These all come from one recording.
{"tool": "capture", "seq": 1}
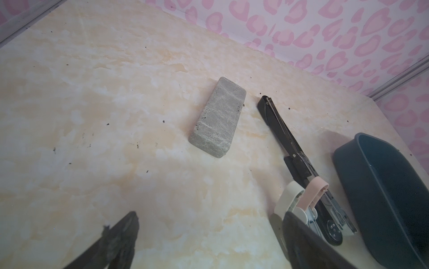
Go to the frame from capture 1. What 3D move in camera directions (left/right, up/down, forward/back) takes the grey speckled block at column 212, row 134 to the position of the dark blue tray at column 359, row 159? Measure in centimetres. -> Right 29.8 centimeters; down 4.7 centimeters; forward 6.3 centimeters
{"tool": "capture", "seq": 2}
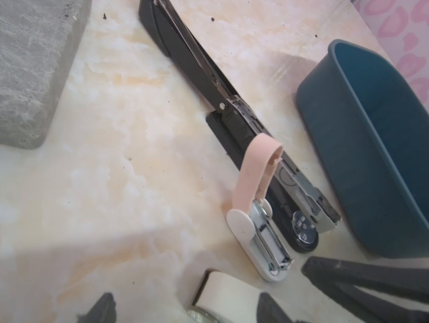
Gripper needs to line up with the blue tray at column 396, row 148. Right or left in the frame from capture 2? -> Right
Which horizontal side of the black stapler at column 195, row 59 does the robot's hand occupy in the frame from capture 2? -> Left
